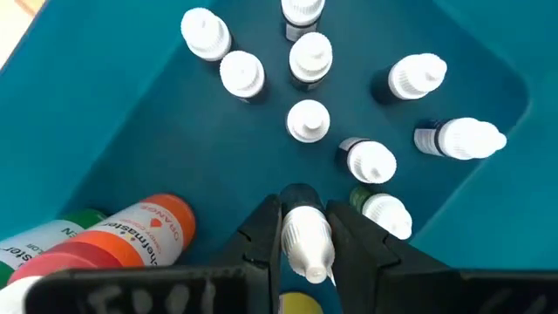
How far away from the viewer does point (453, 25) sit, in meters? Roughly is fine. 0.14
depth from camera for point (214, 88)
Report lengths in meters. Roughly is fine. 0.15
What depth would a depth sensor at the camera report for point (367, 120), in meters? Roughly is fine. 0.15
Which one is less deep in the scene, point (376, 242) or point (350, 54)? point (376, 242)
Can you tell how far point (517, 131) is from the camera, in meters? Roughly is fine. 0.15
Point (312, 117): more than 0.065 metres from the lens or not? (yes/no) Yes.
